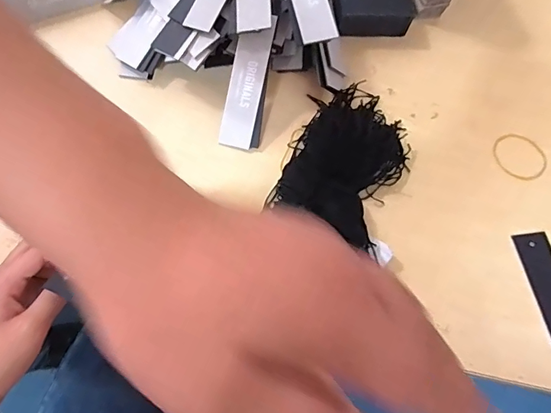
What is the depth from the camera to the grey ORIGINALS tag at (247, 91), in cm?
41.2
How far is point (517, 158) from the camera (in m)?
0.42
